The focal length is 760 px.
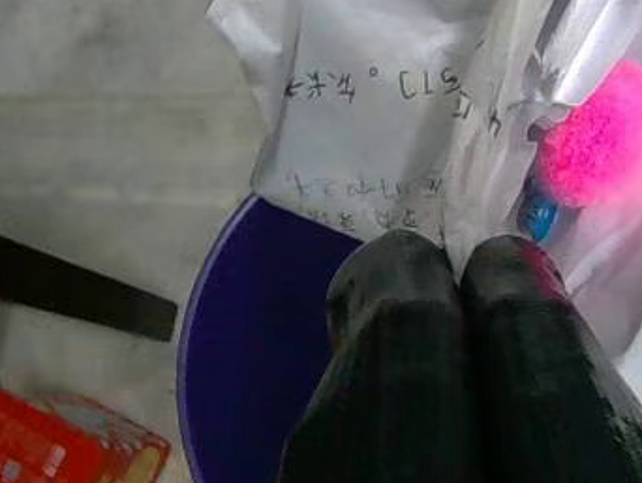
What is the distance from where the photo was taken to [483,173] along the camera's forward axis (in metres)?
0.11

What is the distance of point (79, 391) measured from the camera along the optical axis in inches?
28.89

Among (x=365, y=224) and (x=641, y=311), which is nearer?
(x=641, y=311)

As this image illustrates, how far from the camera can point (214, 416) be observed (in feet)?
1.33

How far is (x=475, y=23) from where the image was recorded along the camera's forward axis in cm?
11.7

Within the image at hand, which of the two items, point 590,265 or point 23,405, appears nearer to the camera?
point 590,265

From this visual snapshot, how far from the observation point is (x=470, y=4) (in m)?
0.12

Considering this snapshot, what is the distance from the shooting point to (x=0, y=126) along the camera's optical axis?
828 mm

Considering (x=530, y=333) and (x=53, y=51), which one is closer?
(x=530, y=333)

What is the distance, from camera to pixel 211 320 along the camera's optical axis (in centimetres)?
41.0

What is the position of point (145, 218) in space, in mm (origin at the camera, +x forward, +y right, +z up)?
(763, -171, 22)

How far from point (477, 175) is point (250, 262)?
325mm

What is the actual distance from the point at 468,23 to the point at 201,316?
0.30 metres

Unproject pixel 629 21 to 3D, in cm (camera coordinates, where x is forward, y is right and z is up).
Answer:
(10.6, 4.5, 3.2)

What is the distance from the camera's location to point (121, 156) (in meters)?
0.79

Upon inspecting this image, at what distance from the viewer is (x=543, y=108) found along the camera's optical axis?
10.6cm

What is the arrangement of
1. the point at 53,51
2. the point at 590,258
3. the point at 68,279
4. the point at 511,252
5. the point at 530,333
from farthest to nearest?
the point at 53,51
the point at 68,279
the point at 590,258
the point at 511,252
the point at 530,333

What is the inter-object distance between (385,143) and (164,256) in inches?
25.01

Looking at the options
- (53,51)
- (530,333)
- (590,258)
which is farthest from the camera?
(53,51)

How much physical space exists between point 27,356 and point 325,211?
691mm

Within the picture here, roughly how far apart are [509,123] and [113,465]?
0.57 m

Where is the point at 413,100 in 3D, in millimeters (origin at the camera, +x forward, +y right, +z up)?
(127, 16, 24)

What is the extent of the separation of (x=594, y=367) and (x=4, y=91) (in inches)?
34.20
